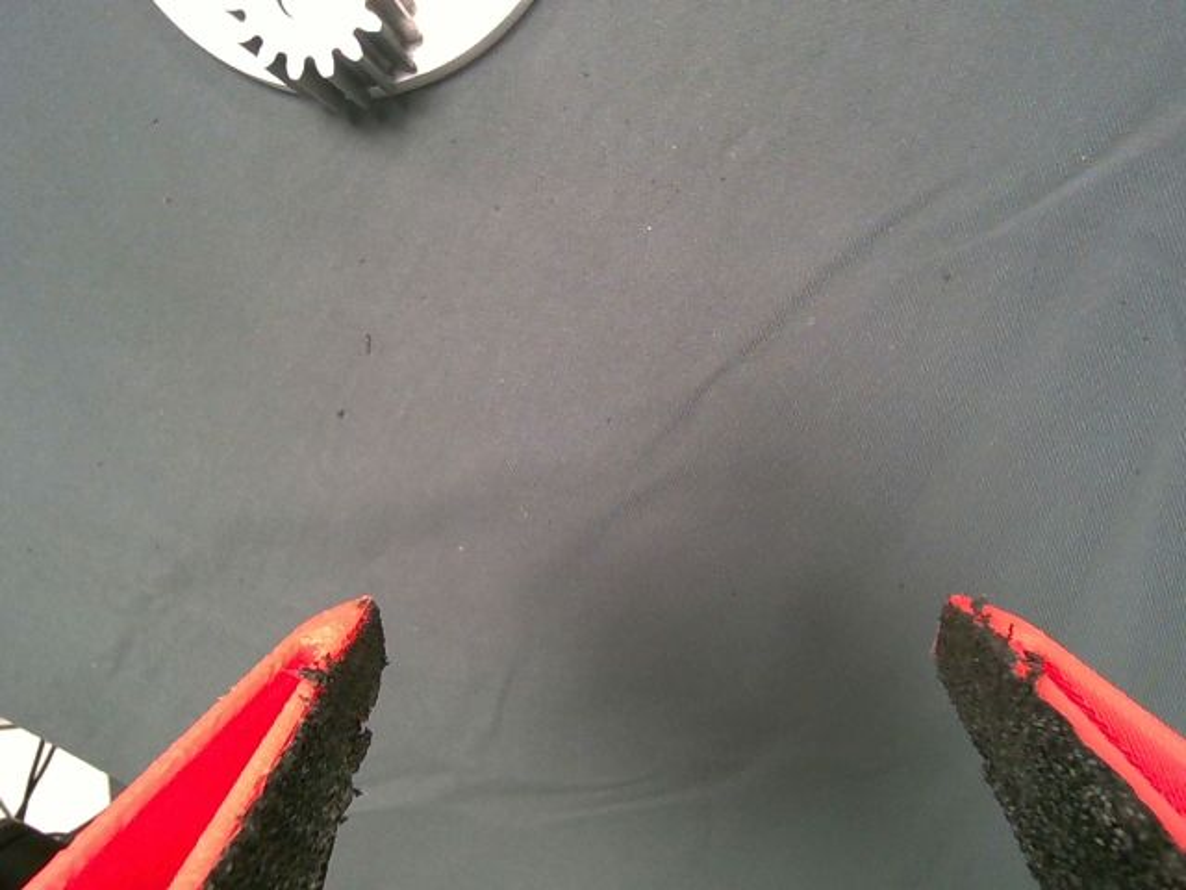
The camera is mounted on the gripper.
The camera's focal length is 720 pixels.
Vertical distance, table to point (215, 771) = 15.4 centimetres.
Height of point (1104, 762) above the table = 14.8 centimetres.
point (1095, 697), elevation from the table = 14.2 centimetres.
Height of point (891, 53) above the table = 0.0 centimetres.
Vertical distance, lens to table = 21.3 centimetres.
